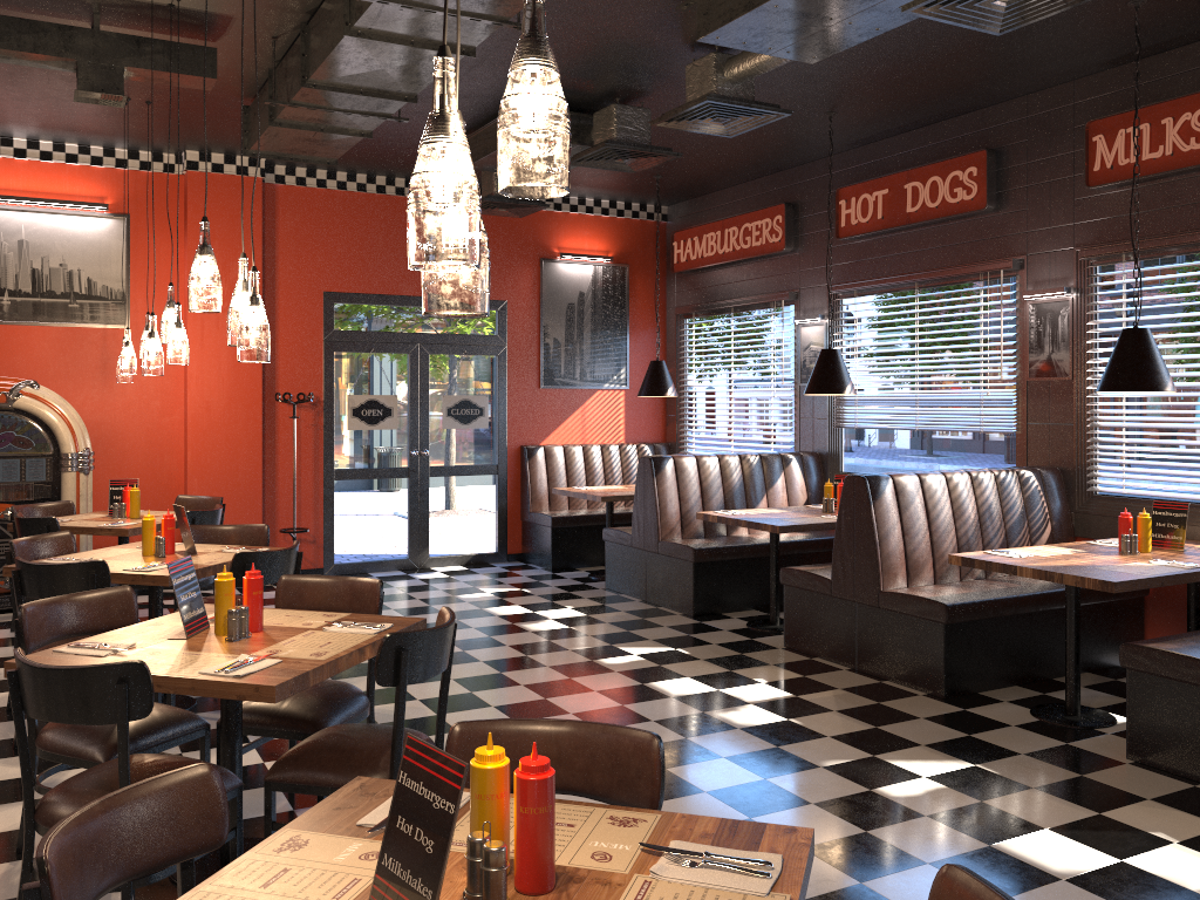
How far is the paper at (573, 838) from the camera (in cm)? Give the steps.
Edge pixels: (461, 818), (644, 840)
Real size ≈ 34.3 cm
Apparent size = √((644 − 461)² + (840 − 818)²) = 184 px
Focal length ≈ 1040 px
Distance = focal length × real size ÷ apparent size = 1040 × 34.3 ÷ 184 = 193.9 cm
